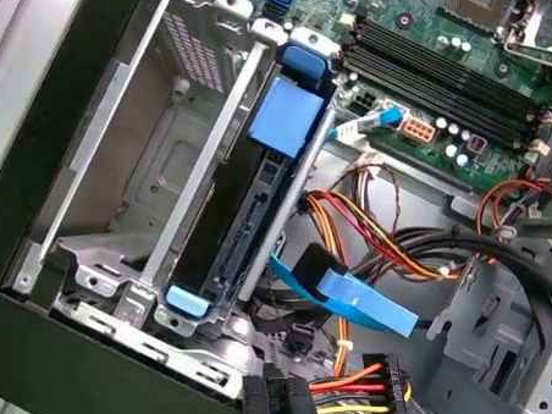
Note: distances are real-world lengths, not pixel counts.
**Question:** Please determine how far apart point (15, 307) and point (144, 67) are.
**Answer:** ~14.5 centimeters

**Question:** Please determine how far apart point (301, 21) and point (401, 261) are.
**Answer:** ~17.7 centimeters

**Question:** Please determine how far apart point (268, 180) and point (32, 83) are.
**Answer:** ~24.2 centimeters

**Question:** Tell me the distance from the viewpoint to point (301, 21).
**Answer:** ~33.3 centimeters

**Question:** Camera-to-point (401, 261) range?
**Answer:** ~27.1 centimeters

